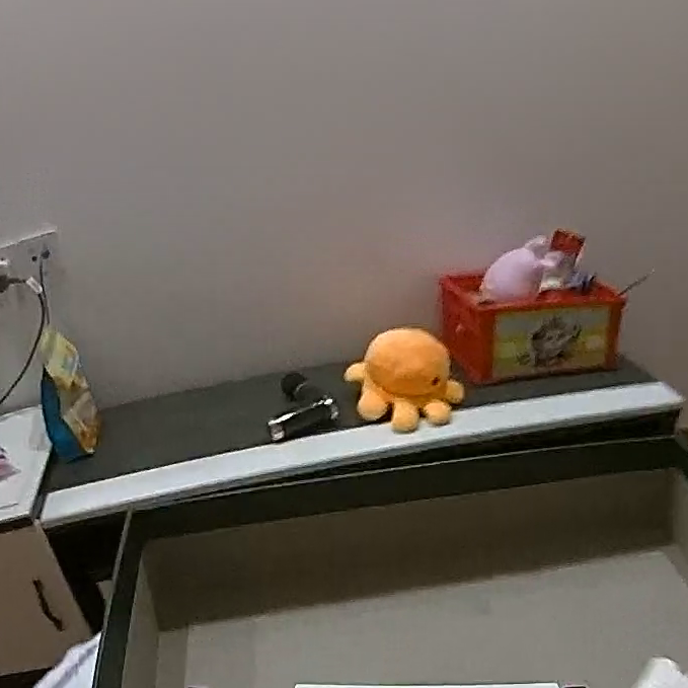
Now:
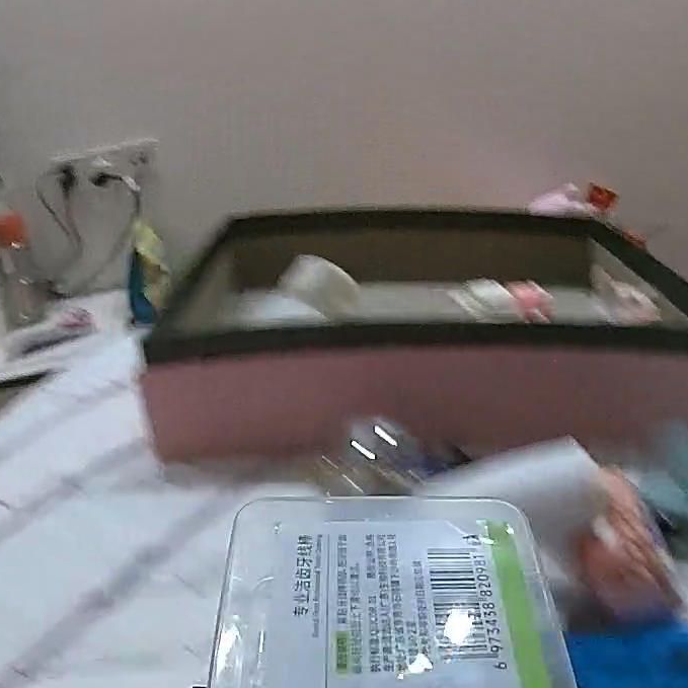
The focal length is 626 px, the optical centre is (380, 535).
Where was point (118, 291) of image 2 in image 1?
[33, 410]
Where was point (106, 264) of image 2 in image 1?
[18, 380]
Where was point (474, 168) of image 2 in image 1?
[424, 226]
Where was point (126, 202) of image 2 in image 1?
[30, 306]
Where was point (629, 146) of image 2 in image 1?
[594, 182]
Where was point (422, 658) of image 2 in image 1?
out of view
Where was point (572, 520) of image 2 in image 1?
out of view
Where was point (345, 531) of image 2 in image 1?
out of view
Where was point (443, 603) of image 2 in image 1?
out of view
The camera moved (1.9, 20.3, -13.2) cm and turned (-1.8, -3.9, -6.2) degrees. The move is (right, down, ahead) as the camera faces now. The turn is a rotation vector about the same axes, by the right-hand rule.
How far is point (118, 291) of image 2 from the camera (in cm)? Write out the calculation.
In image 1: (33, 410)
Lens distortion: too large to triangulate
Estimated depth ≈ 126.4 cm
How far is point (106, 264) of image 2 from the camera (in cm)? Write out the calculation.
In image 1: (18, 380)
Lens distortion: too large to triangulate
Estimated depth ≈ 124.0 cm
